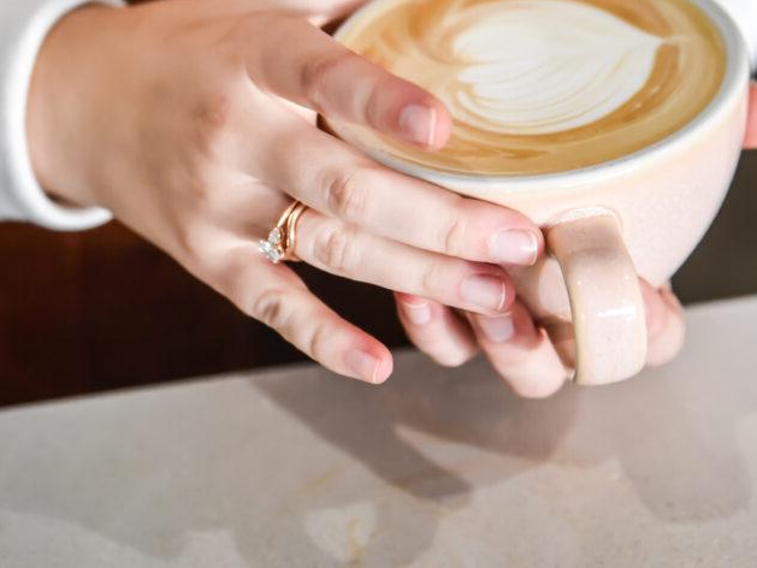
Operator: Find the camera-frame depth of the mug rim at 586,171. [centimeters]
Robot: Maybe 40.5 centimeters.
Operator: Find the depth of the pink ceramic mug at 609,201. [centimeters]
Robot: Maybe 40.9 centimeters.
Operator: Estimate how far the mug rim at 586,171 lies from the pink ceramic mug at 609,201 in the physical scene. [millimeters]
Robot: Roughly 10 millimeters in a straight line.
